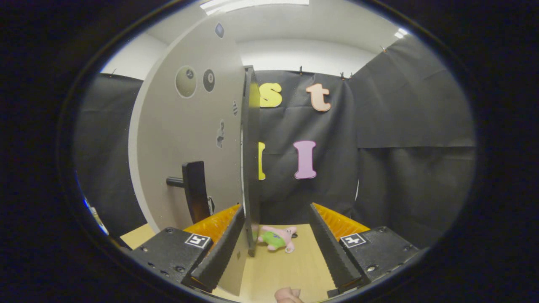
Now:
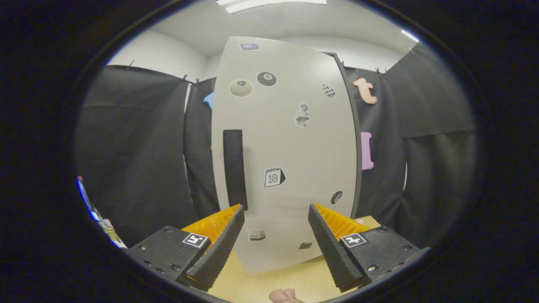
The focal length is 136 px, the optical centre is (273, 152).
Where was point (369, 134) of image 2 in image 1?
[312, 143]
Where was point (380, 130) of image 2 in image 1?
[328, 139]
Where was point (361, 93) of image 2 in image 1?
[313, 100]
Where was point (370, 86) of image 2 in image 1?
[326, 92]
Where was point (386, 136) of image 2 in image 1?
[335, 146]
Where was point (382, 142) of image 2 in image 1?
[331, 152]
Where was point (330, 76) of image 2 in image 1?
[225, 97]
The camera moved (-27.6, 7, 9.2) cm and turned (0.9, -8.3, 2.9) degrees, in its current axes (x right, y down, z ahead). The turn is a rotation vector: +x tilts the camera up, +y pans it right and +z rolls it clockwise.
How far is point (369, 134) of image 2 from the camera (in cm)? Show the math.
Same point in image 1: (312, 143)
Lens distortion: too large to triangulate
Estimated depth: about 78.1 cm
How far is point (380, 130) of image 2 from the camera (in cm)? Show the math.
Same point in image 1: (328, 139)
Lens distortion: too large to triangulate
Estimated depth: about 75.0 cm
